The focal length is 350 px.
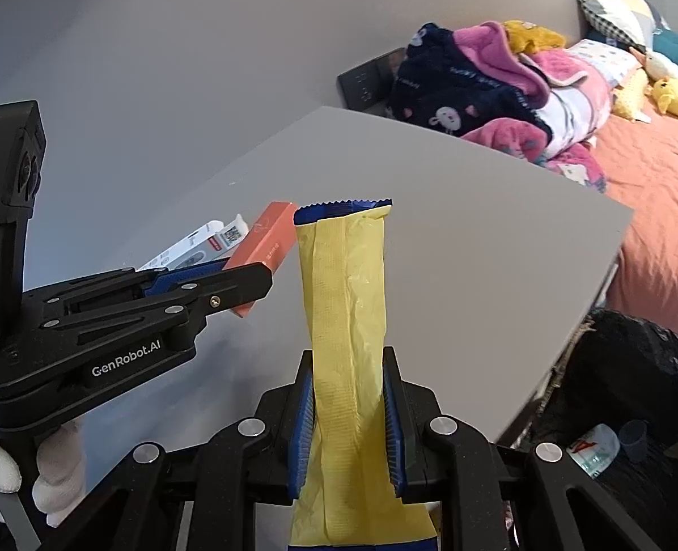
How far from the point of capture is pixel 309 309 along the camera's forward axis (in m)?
0.12

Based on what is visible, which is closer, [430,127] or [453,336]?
[453,336]

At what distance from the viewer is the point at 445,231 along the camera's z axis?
29.0 centimetres

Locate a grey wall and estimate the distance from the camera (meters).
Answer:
[121, 34], 0.300 meters

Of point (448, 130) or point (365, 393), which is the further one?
point (448, 130)

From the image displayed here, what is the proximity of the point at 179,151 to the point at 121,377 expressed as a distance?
0.45 m

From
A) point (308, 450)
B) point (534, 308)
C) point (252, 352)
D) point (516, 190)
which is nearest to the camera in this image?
point (308, 450)

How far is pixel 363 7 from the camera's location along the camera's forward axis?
0.48 meters

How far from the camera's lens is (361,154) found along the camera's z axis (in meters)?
0.41

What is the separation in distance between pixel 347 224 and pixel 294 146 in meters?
0.39

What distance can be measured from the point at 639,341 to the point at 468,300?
0.22 meters

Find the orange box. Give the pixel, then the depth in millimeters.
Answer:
[263,238], 179 millimeters

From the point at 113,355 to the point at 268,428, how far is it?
56 millimetres

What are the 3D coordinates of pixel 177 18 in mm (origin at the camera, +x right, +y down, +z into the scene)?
(-220, -343, 335)

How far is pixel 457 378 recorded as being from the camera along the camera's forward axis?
209mm

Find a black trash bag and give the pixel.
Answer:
[659,431]

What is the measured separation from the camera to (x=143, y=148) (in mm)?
409

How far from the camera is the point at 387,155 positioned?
1.280ft

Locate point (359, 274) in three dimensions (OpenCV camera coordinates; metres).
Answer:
(0.007, -0.001, 0.125)

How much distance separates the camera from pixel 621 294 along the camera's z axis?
55.5 cm
